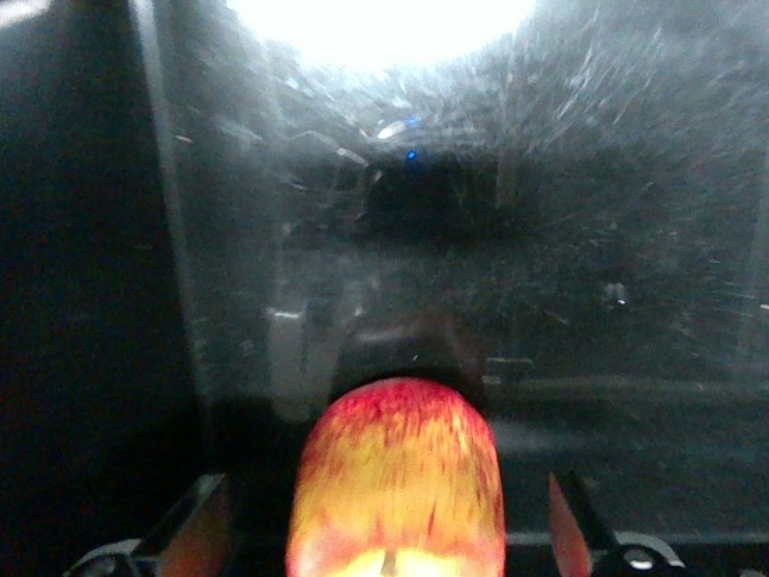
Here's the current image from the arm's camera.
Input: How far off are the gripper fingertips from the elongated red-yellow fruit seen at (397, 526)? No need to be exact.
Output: 0.02 meters
